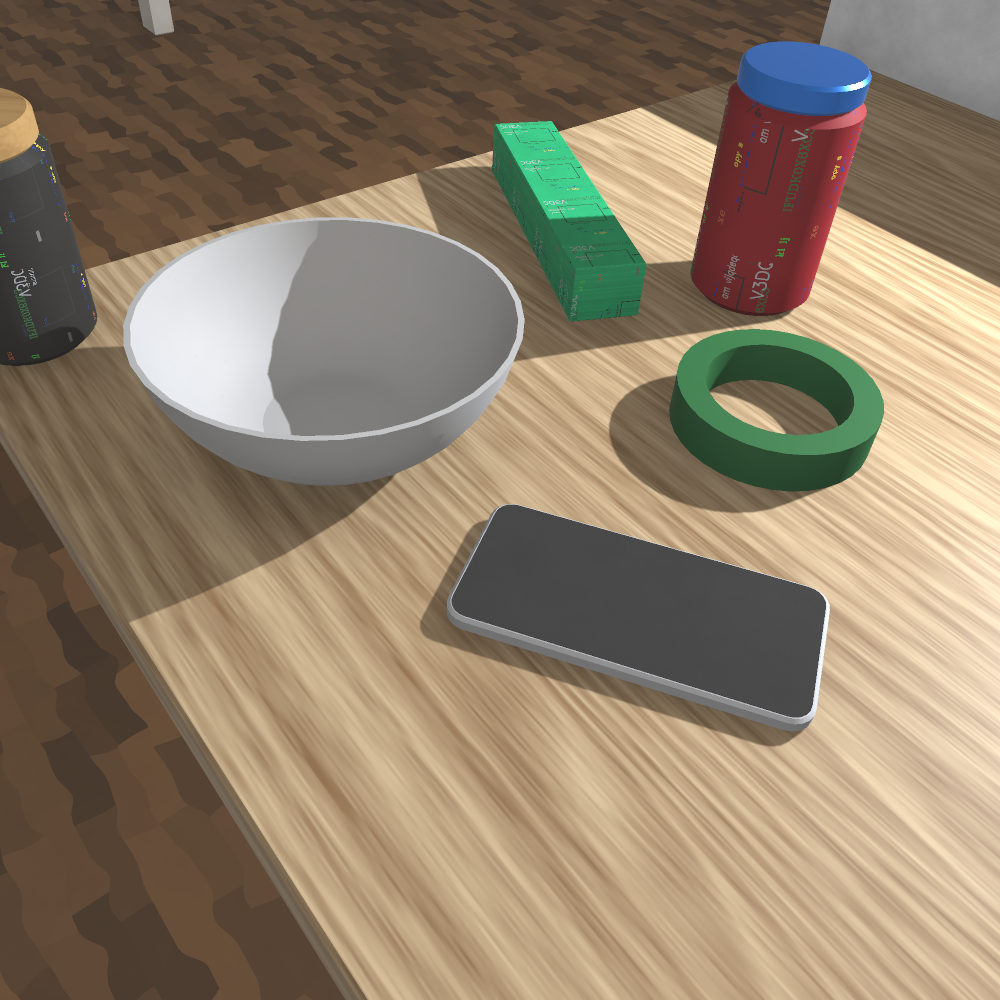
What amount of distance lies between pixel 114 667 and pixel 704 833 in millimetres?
1015

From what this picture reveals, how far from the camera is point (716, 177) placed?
0.554 metres

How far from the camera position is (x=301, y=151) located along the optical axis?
7.370 feet

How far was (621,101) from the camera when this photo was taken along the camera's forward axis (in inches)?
100.54

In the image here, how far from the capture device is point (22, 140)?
453 mm

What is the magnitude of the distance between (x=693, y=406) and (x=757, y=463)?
43 millimetres

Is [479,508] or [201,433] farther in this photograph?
[479,508]

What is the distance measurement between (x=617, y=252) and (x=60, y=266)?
30.4 centimetres

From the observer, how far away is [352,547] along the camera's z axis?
436 mm

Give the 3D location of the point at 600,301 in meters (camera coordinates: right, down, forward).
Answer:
(0.059, -0.117, 0.569)

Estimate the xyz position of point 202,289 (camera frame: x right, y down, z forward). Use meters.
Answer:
(-0.152, -0.107, 0.492)

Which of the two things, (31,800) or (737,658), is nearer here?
(737,658)

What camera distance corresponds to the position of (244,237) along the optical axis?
50.1cm

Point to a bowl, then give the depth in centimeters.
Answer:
(325, 346), 52.7 centimeters

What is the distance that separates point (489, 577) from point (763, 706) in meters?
0.124

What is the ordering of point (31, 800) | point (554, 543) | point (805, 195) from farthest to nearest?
point (31, 800), point (805, 195), point (554, 543)

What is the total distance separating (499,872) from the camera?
0.331 metres

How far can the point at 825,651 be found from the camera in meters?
0.406
